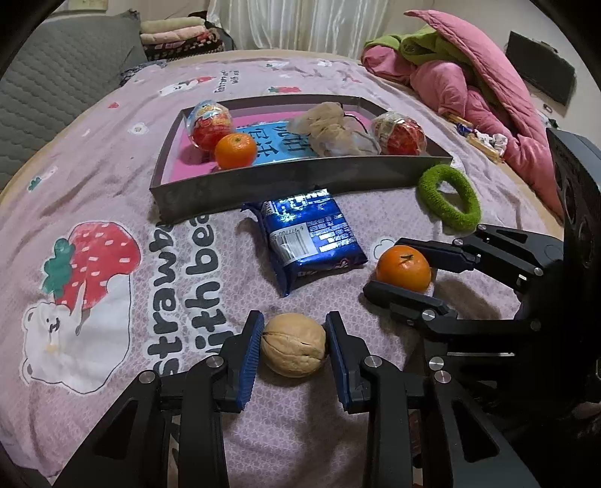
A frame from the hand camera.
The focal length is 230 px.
Q1. Which is the smaller physical object here, the blue snack packet or the mandarin?
A1. mandarin

Q2. To get the grey tray located at (300, 180) to the mandarin, which way does it have to go in the frame: down or up?
A2. down

Q3. If the robot picked up the blue snack packet, would it need to carry it left or right to reach the mandarin?
A3. right

